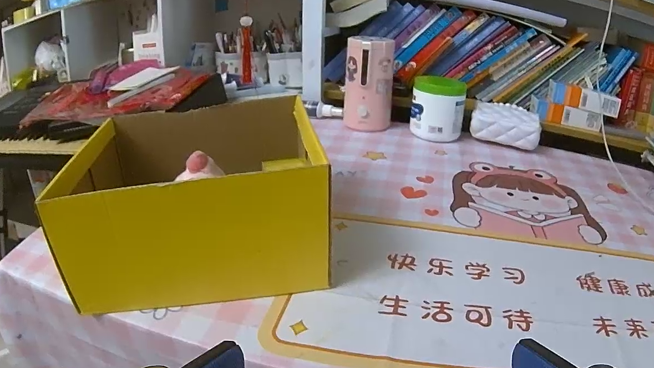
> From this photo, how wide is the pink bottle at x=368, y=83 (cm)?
about 8.1 cm
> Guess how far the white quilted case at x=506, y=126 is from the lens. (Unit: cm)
about 67.0 cm
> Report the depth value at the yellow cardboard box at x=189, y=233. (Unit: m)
about 0.289 m
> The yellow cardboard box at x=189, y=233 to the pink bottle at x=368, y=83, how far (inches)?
about 18.5 in
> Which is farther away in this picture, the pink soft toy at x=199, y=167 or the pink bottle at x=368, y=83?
the pink bottle
